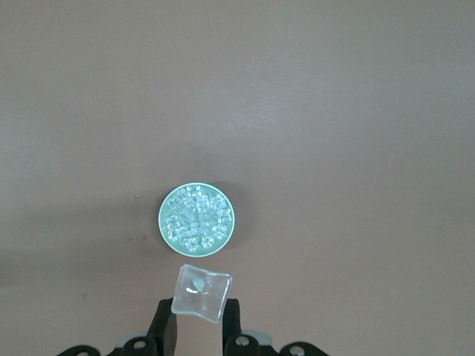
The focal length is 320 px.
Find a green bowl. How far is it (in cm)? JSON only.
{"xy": [196, 213], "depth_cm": 58.0}
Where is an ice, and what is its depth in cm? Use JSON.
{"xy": [202, 289], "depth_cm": 16.7}
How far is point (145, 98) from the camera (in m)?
0.58
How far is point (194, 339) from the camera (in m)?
0.66
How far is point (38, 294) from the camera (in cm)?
63.9
